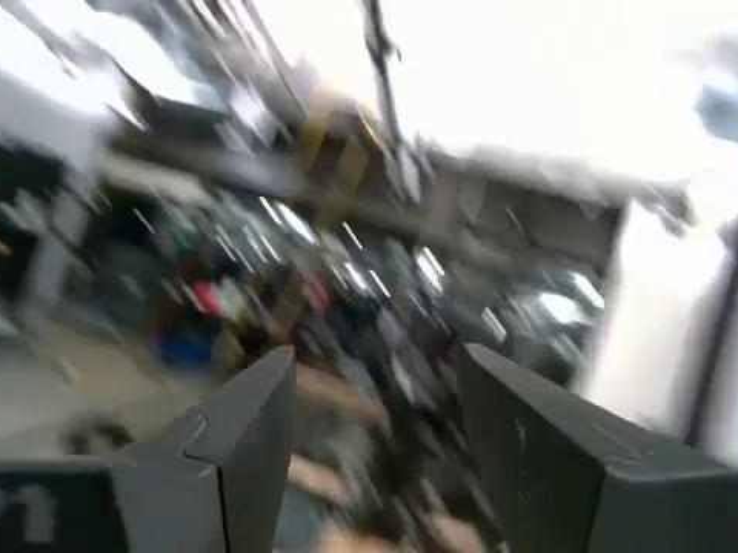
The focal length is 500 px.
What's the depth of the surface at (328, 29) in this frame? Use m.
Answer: ~3.682m
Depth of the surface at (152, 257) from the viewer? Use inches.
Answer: ~173.5in
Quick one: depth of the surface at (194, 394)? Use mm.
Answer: ~4166mm
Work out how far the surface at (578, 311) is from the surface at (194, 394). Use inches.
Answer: ~123.9in
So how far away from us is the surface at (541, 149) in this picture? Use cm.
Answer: ~364.9cm
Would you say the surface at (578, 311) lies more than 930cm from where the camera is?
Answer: no
